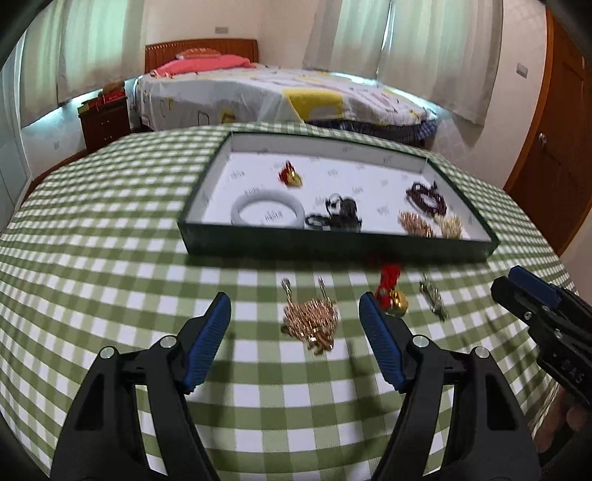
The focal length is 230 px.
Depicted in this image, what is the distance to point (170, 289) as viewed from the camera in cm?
14.8

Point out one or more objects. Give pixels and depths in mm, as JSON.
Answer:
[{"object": "bench", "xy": [111, 259], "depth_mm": 155}, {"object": "red charm", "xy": [387, 291], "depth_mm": 158}, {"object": "tray", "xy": [332, 249], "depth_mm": 175}]

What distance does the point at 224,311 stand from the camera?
0.106 meters

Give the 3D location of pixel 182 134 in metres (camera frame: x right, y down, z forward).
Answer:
(-0.219, -0.202, 0.365)

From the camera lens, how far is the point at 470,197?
0.343 meters

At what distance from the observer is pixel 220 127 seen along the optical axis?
1.328ft

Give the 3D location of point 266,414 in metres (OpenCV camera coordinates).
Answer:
(-0.017, 0.098, 0.099)

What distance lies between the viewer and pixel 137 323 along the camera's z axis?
0.404 ft

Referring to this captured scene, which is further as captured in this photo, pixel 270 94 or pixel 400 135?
pixel 400 135

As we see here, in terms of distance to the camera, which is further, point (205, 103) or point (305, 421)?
point (205, 103)

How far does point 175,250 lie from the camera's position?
17.5cm

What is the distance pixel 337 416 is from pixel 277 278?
107 mm

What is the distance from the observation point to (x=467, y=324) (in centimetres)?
14.9

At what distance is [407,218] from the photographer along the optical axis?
9.09 inches

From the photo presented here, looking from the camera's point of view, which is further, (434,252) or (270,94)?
(270,94)

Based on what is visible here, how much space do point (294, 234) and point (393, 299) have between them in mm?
89

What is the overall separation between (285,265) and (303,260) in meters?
0.015

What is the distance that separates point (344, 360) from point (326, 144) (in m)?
0.291
